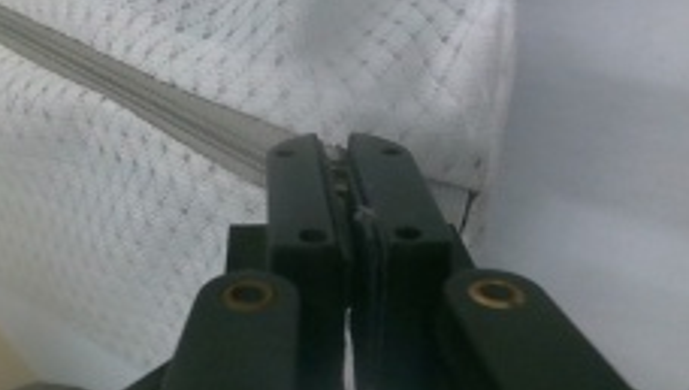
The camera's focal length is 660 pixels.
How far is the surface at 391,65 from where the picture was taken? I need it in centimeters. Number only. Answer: 14
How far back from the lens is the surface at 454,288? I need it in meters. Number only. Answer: 0.07
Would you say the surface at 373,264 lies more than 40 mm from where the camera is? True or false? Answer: true
